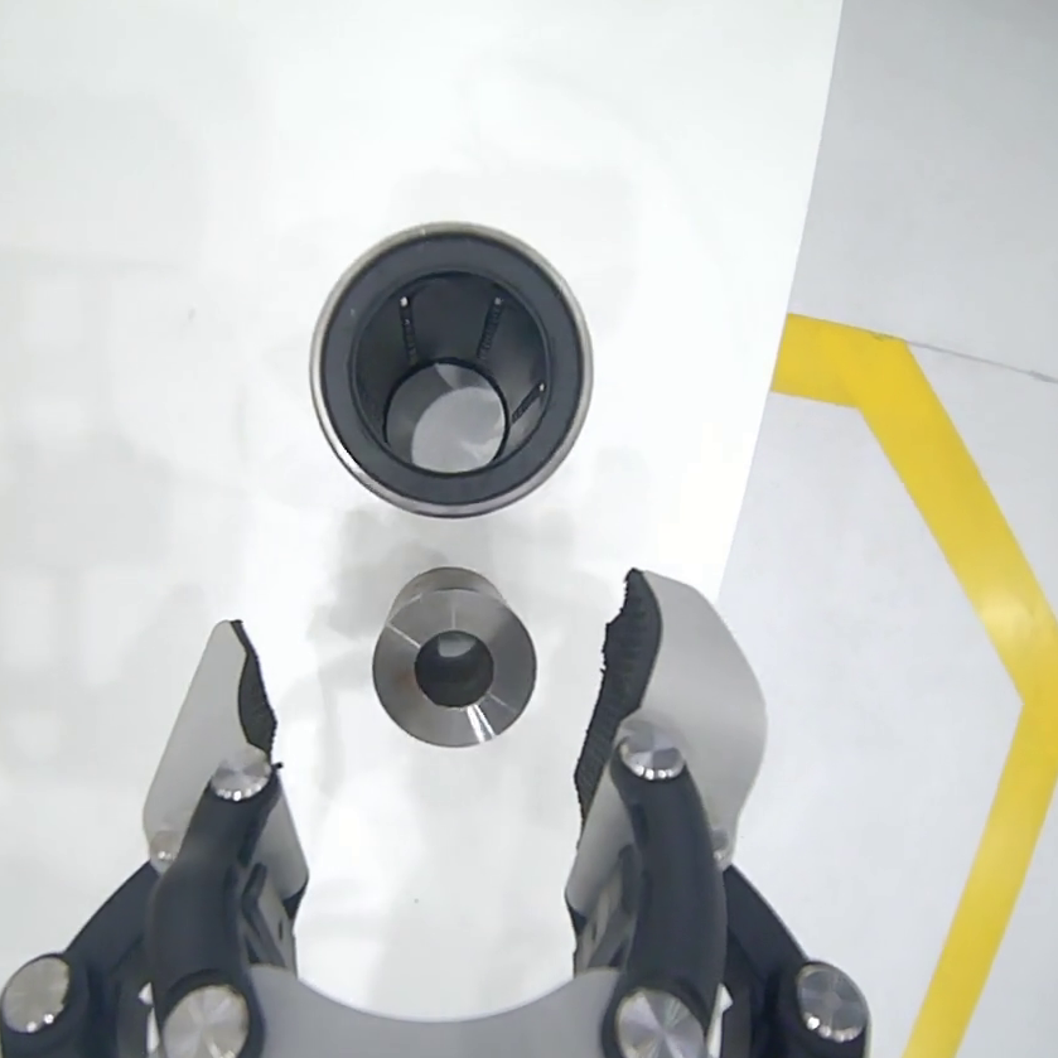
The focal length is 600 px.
Edge to edge, the small bushing at (458, 671) spans 4 centimetres.
Between the small bushing at (458, 671) and the large sleeve at (452, 390), the one that comes first in depth is the small bushing.
